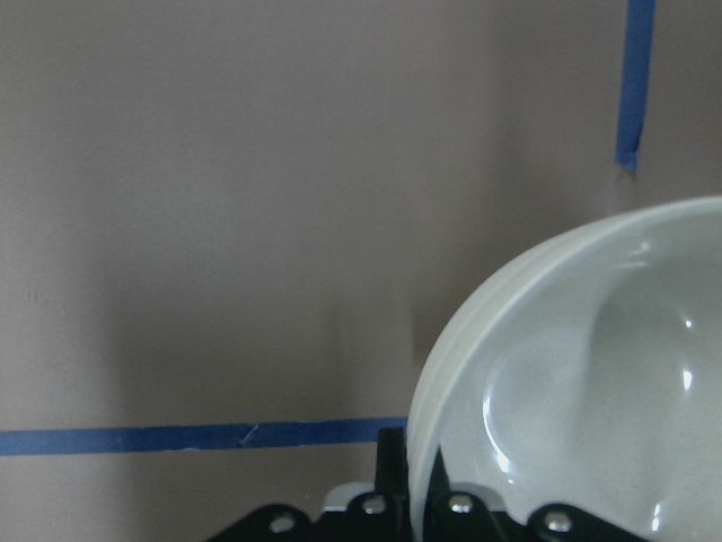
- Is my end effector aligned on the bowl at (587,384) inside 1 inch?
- No.
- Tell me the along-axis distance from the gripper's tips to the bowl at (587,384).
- About 43 millimeters along the axis.
